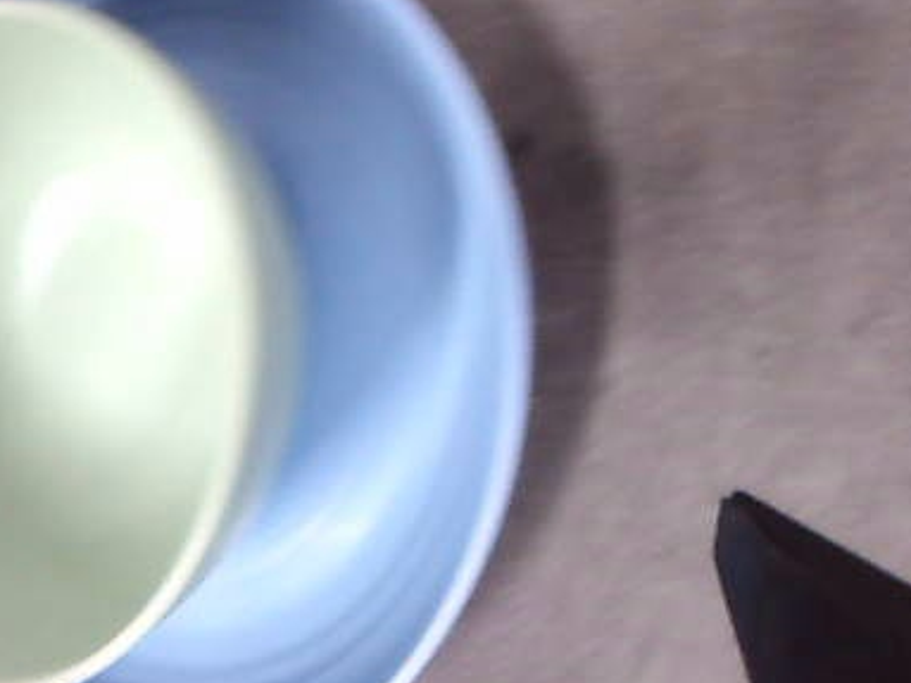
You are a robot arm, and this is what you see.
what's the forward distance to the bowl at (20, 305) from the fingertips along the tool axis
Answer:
Roughly 6.1 inches ahead of the tips.
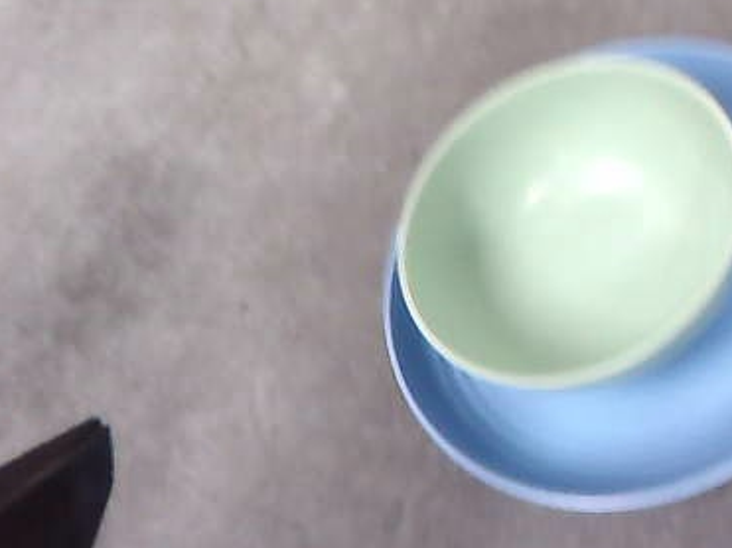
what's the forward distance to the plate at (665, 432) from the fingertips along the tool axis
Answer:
Roughly 6.9 inches ahead of the tips.
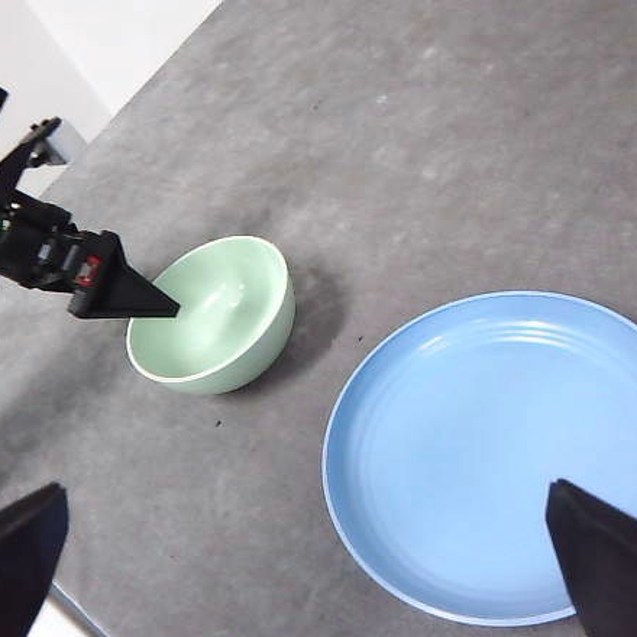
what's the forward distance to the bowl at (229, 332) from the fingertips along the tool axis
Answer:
Roughly 15.3 inches ahead of the tips.
